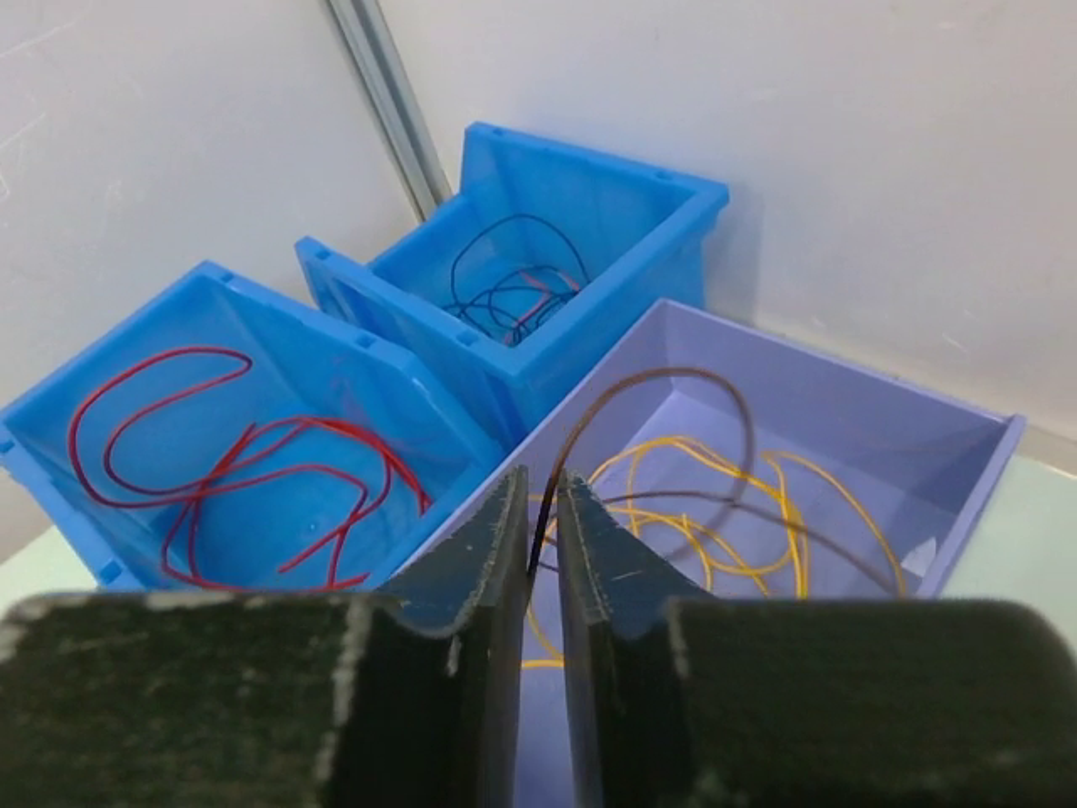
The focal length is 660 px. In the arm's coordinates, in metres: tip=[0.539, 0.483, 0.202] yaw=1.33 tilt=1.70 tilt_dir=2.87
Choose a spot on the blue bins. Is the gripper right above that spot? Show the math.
Blue bins: pixel (665, 253)
Where the gripper would land: (649, 751)
Gap right in the image ~ 0.044 m
Gap up in the image ~ 0.178 m
Image right, in the arm's axes = (cos(yaw), sin(yaw)) = (cos(1.33), sin(1.33)) = (0.238, 0.971)
Image up, in the arm's axes = (-sin(yaw), cos(yaw)) = (-0.971, 0.238)
Move = gap right * image right + gap up * image up = 0.044 * (0.238, 0.971) + 0.178 * (-0.971, 0.238) = (-0.162, 0.085) m
Target = tip + move = (0.539, 0.483) + (-0.162, 0.085) = (0.377, 0.568) m
Distance to move = sqrt((-0.162)**2 + 0.085**2) = 0.183 m
Lined up (within 0.02 m)? 0.183 >= 0.02, so no
